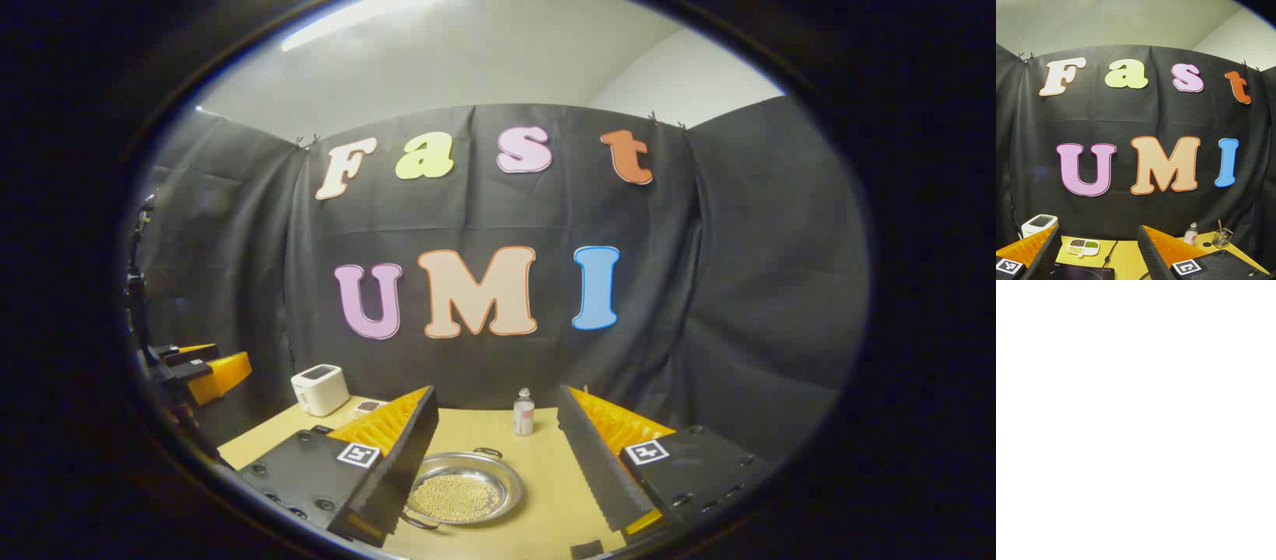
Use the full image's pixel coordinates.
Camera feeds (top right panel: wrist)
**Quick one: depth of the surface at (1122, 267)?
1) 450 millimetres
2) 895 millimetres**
1

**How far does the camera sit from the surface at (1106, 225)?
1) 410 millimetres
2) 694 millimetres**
2

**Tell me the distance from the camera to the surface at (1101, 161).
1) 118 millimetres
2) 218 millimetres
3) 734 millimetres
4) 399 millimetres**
3

